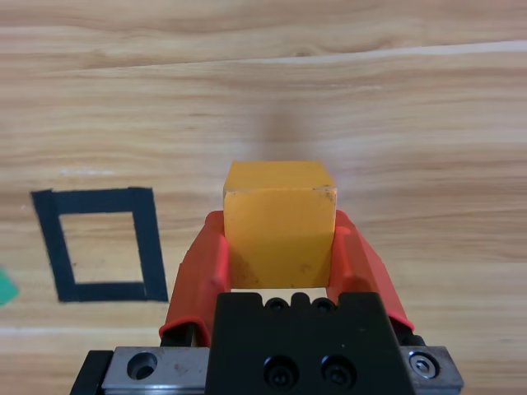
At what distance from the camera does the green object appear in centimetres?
28.5 cm
